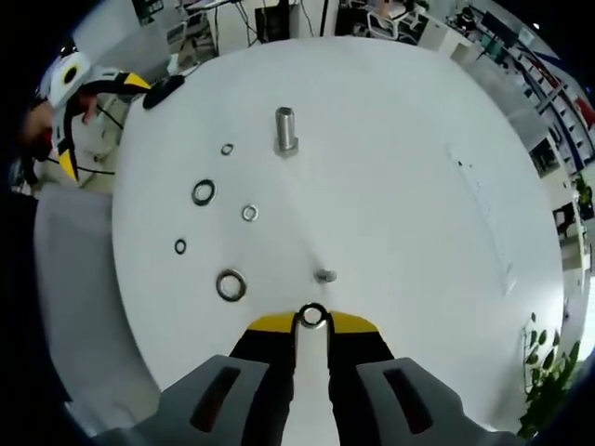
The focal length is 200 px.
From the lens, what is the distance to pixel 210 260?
199 millimetres

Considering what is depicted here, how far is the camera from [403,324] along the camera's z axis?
18.9cm

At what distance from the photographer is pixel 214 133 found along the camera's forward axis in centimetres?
24.3

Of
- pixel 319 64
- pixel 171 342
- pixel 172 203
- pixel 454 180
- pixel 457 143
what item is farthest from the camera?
pixel 319 64

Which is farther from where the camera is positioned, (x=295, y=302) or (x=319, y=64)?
(x=319, y=64)

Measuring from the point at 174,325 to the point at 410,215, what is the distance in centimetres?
32.1

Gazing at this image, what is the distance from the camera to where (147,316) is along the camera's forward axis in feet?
0.574

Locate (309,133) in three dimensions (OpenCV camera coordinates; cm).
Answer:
(0.6, -12.7, 24.7)

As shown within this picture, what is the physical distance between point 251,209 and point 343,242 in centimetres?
10.8

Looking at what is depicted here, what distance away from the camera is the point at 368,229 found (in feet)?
0.708

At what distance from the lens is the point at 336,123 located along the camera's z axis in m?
0.254

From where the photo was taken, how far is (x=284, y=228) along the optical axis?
21.2 centimetres

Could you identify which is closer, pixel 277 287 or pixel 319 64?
pixel 277 287

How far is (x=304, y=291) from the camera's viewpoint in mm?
196

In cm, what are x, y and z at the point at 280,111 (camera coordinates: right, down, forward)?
(-2.5, -11.7, 17.4)

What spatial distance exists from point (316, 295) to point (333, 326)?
105 millimetres

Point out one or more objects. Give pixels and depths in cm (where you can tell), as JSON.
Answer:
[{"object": "small washer", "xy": [313, 317]}, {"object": "small bolt", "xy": [324, 275], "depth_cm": 20.1}]

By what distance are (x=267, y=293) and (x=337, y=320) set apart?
113mm
